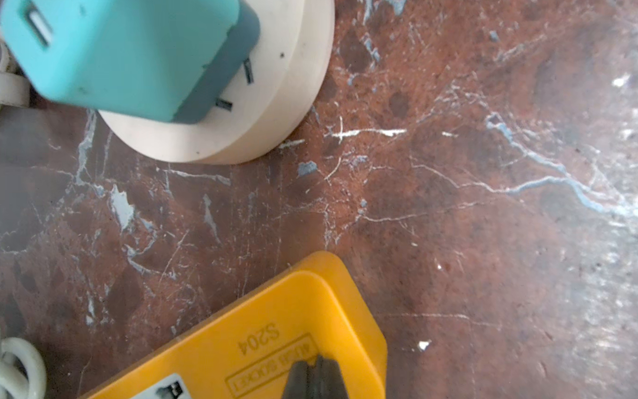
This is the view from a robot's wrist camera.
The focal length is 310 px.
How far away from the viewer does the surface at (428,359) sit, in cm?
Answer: I'd estimate 11.8 centimeters.
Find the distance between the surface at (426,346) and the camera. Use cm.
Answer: The camera is 11.8 centimeters from the surface at (426,346).
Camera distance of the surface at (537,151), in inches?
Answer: Close to 4.0 inches.
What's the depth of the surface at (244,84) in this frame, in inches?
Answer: Close to 4.0 inches.
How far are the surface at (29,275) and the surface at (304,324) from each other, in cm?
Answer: Around 20.7 centimeters, point to point.
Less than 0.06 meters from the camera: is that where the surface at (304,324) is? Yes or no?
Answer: No.
